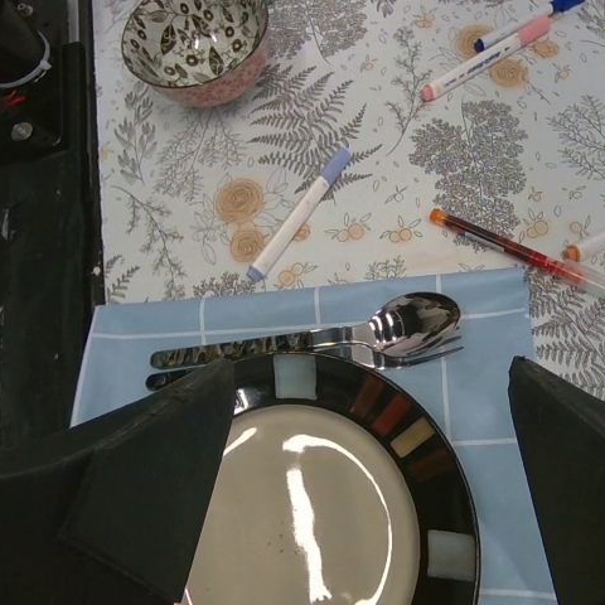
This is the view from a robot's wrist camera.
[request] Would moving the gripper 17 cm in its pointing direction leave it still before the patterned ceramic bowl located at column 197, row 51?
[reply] Yes
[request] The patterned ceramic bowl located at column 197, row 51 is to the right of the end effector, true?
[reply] No
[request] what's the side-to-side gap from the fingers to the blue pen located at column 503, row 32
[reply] Right by 10.4 cm
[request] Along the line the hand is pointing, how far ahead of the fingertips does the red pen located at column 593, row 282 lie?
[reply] Roughly 13.9 cm
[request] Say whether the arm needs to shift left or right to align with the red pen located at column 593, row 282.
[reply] Right
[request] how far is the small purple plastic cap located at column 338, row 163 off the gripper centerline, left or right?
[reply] Left by 2.8 cm
